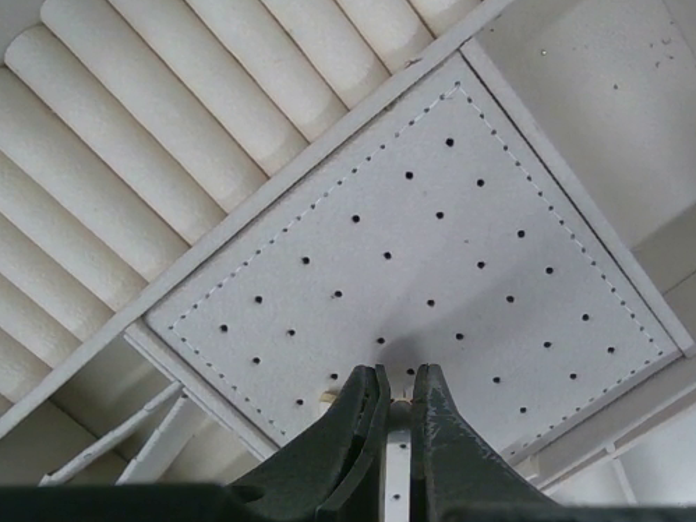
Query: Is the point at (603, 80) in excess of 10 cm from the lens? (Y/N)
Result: Y
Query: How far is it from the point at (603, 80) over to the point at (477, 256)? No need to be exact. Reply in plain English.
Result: That's roughly 6 cm.
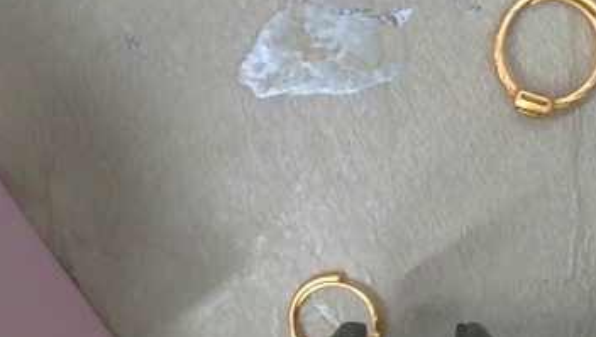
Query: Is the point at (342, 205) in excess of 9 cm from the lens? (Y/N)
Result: Y
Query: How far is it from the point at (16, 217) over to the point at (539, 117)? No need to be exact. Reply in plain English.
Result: That's roughly 12 cm.
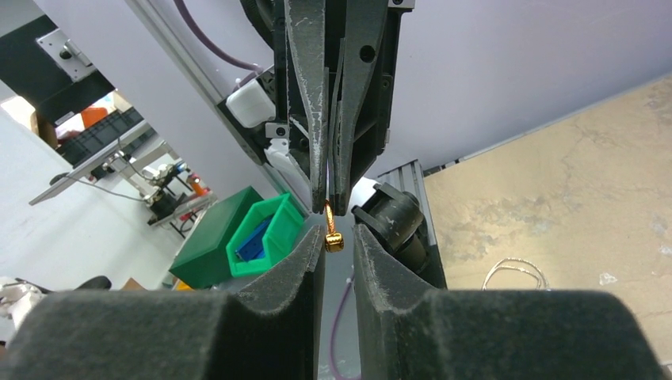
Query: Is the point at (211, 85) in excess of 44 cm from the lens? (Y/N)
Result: Y
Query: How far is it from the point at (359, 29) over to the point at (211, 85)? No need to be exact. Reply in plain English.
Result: That's roughly 65 cm.
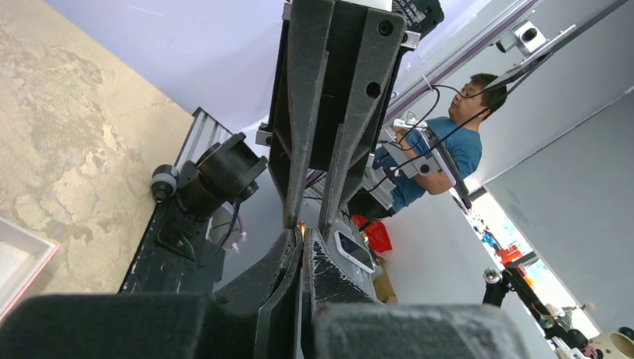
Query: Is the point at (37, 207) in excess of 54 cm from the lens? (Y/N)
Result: N
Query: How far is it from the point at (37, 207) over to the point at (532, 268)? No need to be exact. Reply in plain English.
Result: That's roughly 306 cm.
